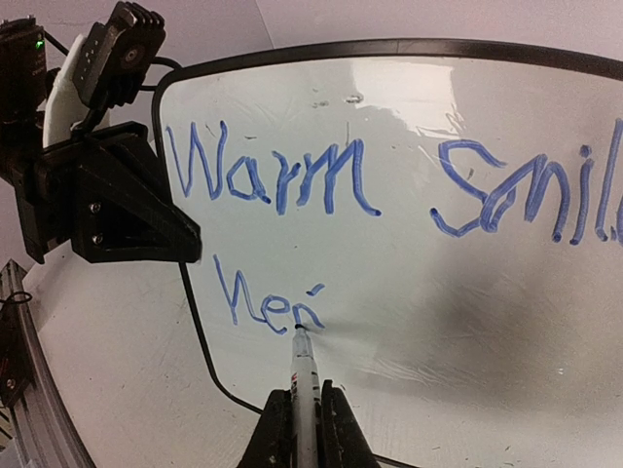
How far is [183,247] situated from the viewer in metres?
0.164

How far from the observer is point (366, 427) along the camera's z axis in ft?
0.532

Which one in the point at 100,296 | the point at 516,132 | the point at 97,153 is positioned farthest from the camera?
the point at 100,296

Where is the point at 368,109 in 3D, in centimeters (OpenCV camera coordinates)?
(2.0, -4.0, 9.9)

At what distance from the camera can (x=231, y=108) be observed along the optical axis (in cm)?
12.3

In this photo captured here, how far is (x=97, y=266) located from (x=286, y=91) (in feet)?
1.354

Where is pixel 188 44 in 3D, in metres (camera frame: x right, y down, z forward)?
(-0.238, -0.394, 0.583)

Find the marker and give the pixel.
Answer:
(304, 376)

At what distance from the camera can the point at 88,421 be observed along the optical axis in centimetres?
25.8

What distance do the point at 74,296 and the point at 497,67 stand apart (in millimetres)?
493

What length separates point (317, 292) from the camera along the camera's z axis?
14.0 centimetres

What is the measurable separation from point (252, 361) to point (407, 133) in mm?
150

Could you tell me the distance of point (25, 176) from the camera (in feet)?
0.431

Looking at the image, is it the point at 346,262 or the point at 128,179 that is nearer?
the point at 346,262

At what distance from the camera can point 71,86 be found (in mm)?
135

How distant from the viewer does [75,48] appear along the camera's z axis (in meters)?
0.123

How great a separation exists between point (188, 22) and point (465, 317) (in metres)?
0.711

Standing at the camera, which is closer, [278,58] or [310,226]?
[278,58]
